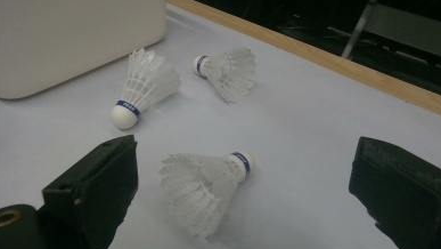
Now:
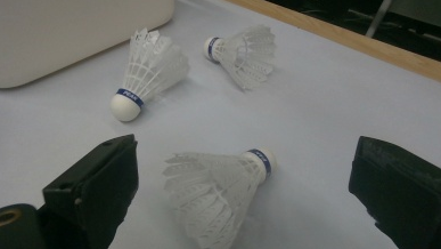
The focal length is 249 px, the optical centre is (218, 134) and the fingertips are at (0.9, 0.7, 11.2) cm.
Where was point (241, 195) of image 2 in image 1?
[225, 189]
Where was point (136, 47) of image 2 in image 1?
[134, 64]
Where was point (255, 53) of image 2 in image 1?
[238, 70]
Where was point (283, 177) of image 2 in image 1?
[260, 177]
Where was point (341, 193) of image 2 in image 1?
[317, 191]
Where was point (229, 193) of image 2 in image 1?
[215, 187]
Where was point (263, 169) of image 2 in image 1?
[243, 169]
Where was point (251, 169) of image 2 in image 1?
[233, 169]
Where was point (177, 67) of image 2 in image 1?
[169, 82]
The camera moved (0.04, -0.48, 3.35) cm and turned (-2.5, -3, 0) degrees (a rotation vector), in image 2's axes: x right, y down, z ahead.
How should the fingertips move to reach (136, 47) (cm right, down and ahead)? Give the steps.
Match in image 1: (134, 64)
Lens distortion: small
Corrected for the turn = (134, 64) rotated by (2.5, 3, 0) degrees = (147, 53)
Disparity in x = 147 − 136 = 11 px
Pixels from centre = 147 − 218 = -71 px
Depth = (focal length × move right − pixels from centre × move ahead) ÷ disparity = (249 × 0.04 − (-71) × 3.35) ÷ 11 = (9.96 − (-237.85)) ÷ 11 = 247.81 ÷ 11 = 22.5 cm
Right of the camera = (x − centre x) × depth ÷ focal length = (136 − 218) × 22.5 ÷ 249 = -7.4 cm
Down from the camera = (y − centre y) × depth ÷ focal length = (47 − 134) × 22.5 ÷ 249 = -7.9 cm
Offset = (right, down, depth) − fingertips = (-7.4, -7.9, 22.5) − (0.9, 0.7, 11.2) = (-8.3, -8.6, 11.3) cm
Would the fingertips close on that exact spot? no
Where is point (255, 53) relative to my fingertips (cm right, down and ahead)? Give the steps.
Match in image 1: (238, 70)
Lens distortion: small
Corrected for the turn = (238, 70) rotated by (2.5, 3, 0) degrees = (252, 58)
Disparity in y = 58 − 53 = 5 px, too small to triangulate
Depth ≈ 25.8 cm
Right of the camera = (x − centre x) × depth ÷ focal length = (255 − 218) × 25.8 ÷ 249 = 3.8 cm
Down from the camera = (y − centre y) × depth ÷ focal length = (53 − 134) × 25.8 ÷ 249 = -8.4 cm
Offset = (right, down, depth) − fingertips = (3.8, -8.4, 25.8) − (0.9, 0.7, 11.2) = (2.9, -9.1, 14.6) cm
Would the fingertips close on that exact spot? no
